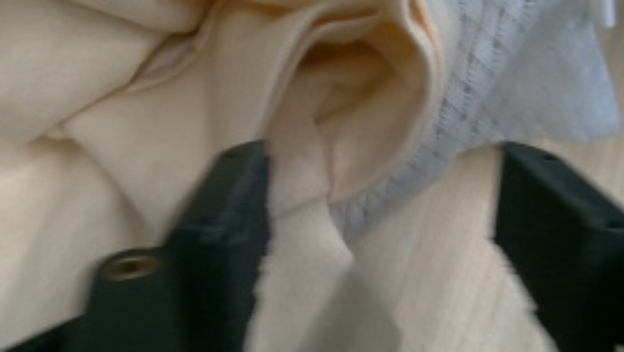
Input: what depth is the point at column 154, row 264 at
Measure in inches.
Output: 2.5 inches
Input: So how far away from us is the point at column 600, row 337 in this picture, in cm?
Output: 7.4 centimetres
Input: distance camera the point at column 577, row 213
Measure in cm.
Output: 7.3 centimetres
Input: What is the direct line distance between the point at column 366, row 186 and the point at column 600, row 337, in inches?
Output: 3.1 inches
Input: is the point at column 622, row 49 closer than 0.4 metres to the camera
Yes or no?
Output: yes
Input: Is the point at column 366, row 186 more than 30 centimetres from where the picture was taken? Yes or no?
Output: no
